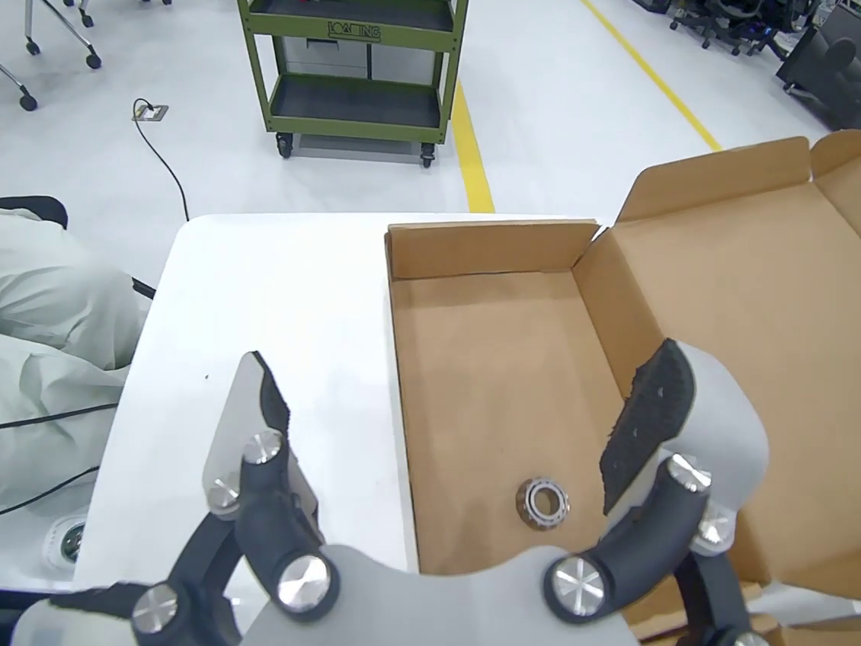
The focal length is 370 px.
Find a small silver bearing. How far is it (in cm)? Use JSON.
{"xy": [543, 503], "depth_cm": 27.4}
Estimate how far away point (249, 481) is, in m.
0.08
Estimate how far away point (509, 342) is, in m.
0.35
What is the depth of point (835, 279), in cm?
28.3
